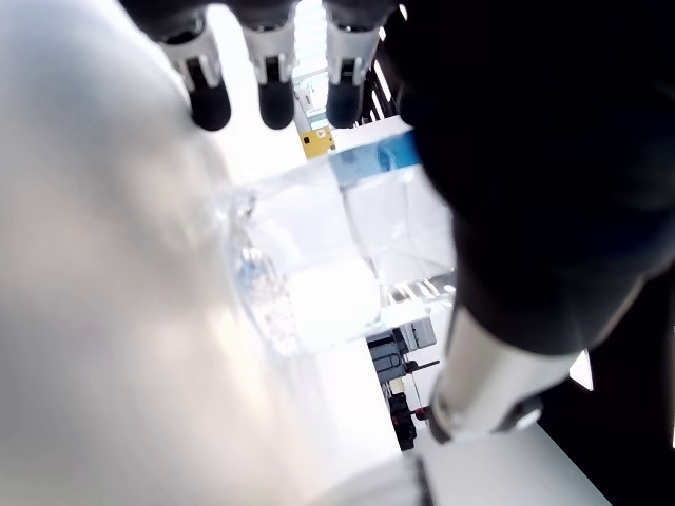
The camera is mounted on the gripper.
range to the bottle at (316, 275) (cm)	12.9
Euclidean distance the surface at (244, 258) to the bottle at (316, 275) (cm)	2.2
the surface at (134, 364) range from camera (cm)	6.0
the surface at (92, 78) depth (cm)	6.9
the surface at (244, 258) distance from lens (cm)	12.4
